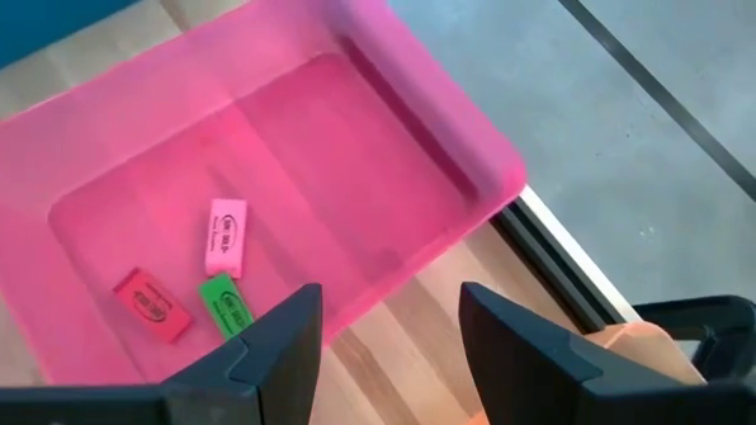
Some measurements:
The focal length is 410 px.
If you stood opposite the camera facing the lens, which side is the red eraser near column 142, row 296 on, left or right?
right
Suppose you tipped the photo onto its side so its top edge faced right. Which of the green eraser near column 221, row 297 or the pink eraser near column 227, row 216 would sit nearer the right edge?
the pink eraser
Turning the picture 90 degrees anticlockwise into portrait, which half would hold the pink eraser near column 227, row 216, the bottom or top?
bottom
